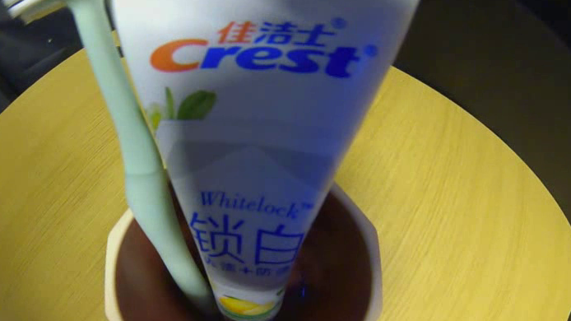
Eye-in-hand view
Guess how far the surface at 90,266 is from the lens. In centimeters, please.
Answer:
about 15.0 centimetres
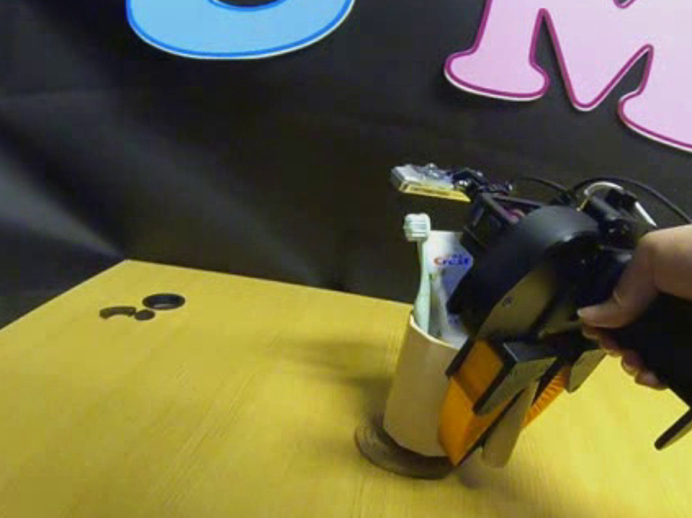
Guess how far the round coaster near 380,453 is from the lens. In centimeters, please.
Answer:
about 34.9 centimetres
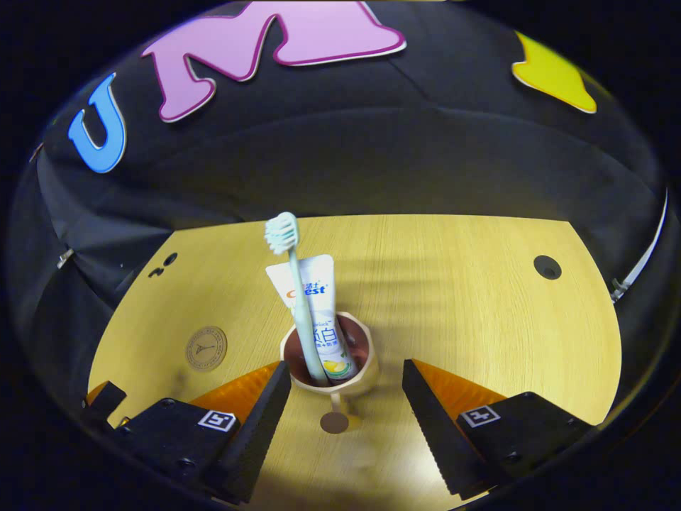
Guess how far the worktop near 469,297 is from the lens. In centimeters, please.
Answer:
about 27.5 centimetres
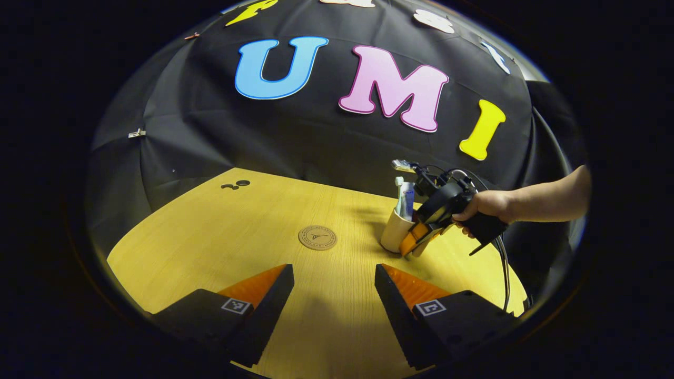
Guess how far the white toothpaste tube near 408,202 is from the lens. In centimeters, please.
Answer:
about 32.9 centimetres
